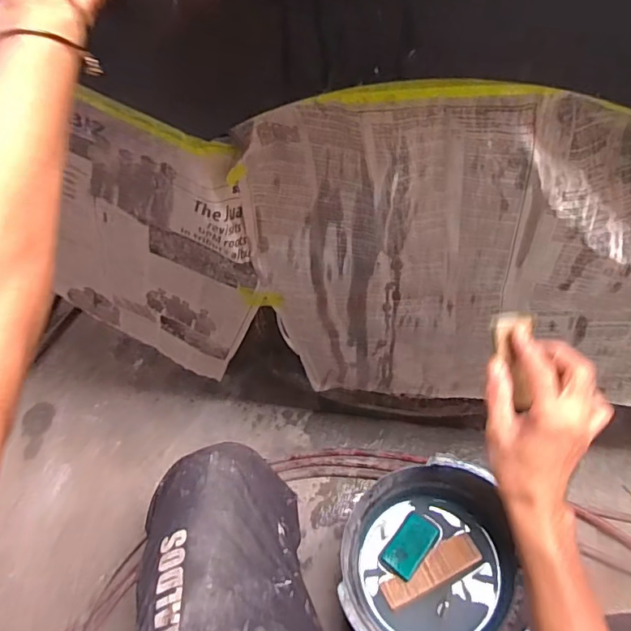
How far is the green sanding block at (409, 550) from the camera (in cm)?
77.0
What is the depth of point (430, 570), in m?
0.75
